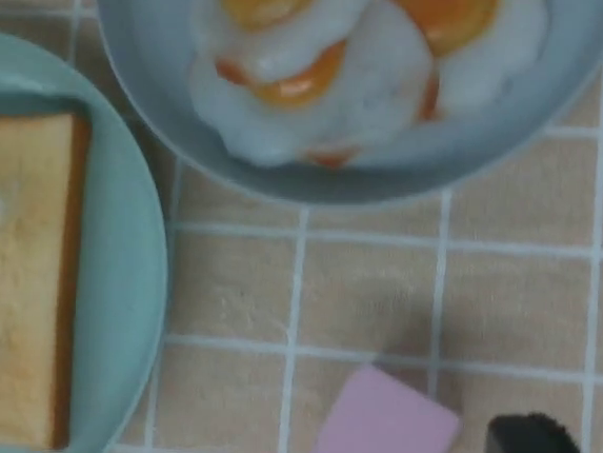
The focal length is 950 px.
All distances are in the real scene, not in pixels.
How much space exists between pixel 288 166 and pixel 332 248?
0.03 meters

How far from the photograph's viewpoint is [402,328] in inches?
12.56

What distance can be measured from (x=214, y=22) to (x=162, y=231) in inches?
3.06

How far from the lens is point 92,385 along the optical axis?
329mm

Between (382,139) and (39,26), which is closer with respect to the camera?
(382,139)

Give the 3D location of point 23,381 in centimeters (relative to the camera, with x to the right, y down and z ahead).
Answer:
(-9.4, 5.3, 31.9)

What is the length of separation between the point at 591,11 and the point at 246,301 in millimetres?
148

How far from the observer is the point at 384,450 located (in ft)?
0.92

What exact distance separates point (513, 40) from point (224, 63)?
97 millimetres

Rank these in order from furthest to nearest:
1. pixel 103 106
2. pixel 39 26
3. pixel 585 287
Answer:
pixel 39 26, pixel 103 106, pixel 585 287

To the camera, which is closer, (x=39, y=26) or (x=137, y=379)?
(x=137, y=379)

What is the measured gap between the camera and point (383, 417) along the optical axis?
0.28 meters

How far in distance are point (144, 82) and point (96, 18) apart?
1.65 inches

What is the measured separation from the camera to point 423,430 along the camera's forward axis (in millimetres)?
279

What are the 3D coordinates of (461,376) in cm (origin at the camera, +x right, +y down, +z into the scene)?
(5.2, 4.9, 31.3)

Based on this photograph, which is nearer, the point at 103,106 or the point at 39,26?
the point at 103,106

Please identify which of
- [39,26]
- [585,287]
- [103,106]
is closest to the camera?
[585,287]

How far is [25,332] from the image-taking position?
0.32m

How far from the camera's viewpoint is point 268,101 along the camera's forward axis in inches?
13.01

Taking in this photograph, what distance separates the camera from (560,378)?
30.7 cm

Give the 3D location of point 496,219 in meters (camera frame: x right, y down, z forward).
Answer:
(0.064, -0.002, 0.320)

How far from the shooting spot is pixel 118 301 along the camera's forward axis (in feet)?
1.09

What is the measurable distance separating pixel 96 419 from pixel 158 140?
0.336 feet
